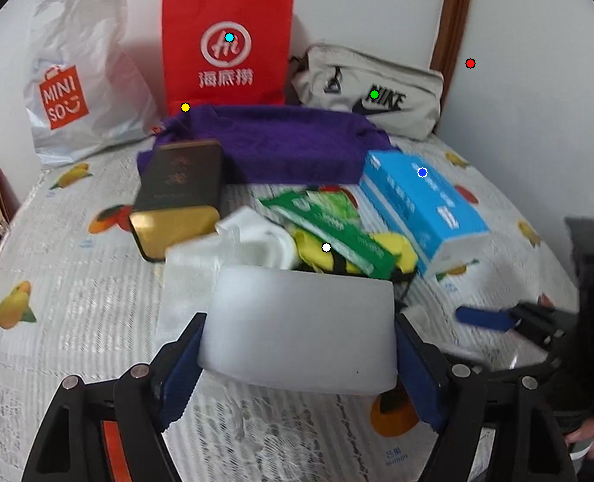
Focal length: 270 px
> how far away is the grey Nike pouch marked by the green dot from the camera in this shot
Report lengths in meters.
0.460
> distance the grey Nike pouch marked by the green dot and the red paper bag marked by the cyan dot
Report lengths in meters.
0.298
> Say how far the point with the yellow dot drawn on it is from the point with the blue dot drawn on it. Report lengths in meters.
0.417
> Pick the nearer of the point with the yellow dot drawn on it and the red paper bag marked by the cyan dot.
red paper bag marked by the cyan dot
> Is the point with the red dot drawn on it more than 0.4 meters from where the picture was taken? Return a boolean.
true
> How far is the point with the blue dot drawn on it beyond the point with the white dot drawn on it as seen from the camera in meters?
0.079
